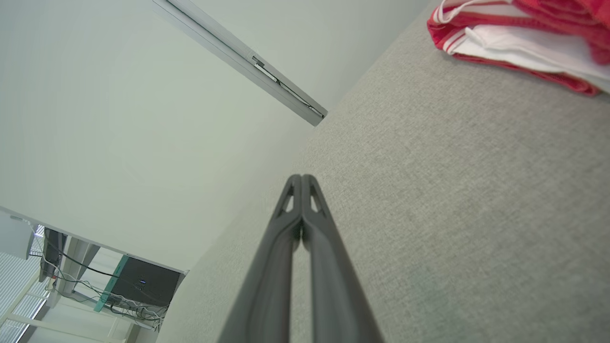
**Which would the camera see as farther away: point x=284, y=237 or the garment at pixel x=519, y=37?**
the garment at pixel x=519, y=37

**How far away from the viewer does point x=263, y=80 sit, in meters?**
approx. 0.644 meters

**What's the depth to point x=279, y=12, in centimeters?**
approx. 55.4 centimeters

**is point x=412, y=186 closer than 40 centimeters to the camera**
yes

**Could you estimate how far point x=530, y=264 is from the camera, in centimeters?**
approx. 10.8 centimeters

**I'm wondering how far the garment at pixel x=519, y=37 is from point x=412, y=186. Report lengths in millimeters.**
approx. 121 millimeters

